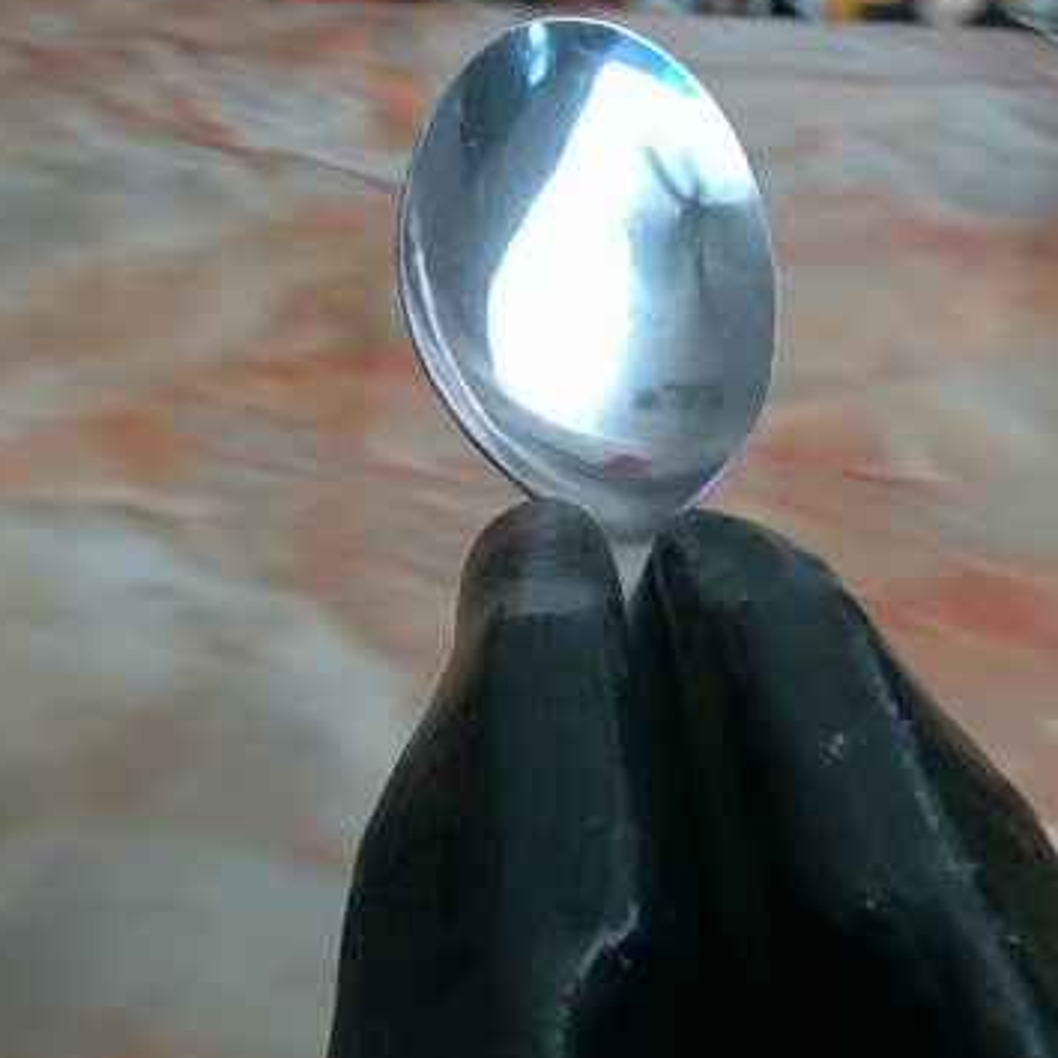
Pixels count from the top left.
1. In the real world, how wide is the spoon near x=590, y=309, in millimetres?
46 millimetres
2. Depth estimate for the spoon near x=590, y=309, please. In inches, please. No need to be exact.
5 inches
